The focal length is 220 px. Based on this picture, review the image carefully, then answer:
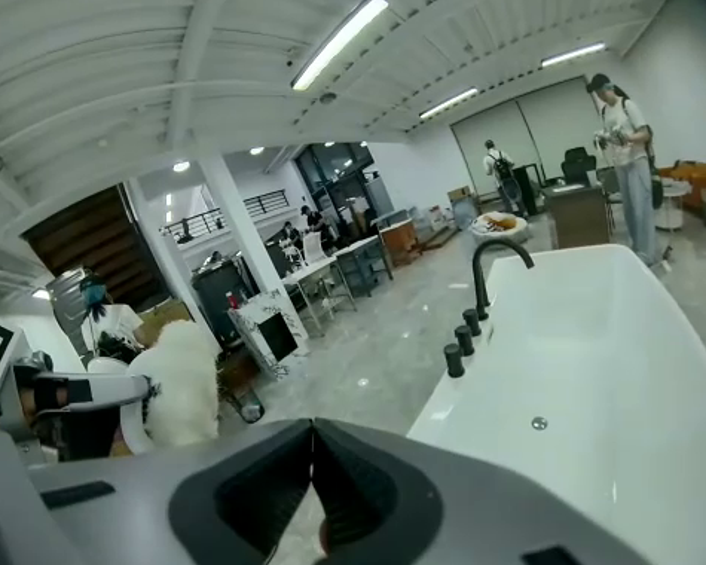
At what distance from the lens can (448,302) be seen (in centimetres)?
225.7

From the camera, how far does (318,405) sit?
4.785ft

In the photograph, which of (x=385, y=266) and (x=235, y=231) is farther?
(x=385, y=266)

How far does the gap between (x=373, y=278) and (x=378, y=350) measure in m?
2.167

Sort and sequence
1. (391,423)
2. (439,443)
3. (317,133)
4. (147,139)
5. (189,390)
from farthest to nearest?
1. (317,133)
2. (147,139)
3. (391,423)
4. (439,443)
5. (189,390)

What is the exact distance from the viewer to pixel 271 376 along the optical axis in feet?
6.838

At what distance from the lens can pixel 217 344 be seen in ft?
7.275

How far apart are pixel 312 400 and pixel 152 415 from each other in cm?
161.3

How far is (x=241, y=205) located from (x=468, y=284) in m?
2.701

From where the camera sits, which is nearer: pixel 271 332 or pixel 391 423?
pixel 391 423

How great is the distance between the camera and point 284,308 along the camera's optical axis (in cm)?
212.1

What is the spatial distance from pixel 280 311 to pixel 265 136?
2.573 metres

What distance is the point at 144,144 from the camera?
5.520ft

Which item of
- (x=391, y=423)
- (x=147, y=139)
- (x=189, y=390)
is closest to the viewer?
(x=189, y=390)

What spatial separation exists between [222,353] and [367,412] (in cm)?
189.8

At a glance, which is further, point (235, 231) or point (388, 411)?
point (235, 231)

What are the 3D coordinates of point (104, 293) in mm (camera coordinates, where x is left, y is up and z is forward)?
(1632, -16, 963)

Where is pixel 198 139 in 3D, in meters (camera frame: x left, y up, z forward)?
(1.729, 1.780, 2.095)

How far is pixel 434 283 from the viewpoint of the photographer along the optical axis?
2.879 m

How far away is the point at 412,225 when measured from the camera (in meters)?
4.549

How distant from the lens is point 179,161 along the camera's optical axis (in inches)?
79.29

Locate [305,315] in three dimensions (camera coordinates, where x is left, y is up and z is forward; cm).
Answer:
(72.4, -51.1, 337.7)

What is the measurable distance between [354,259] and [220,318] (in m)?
1.976
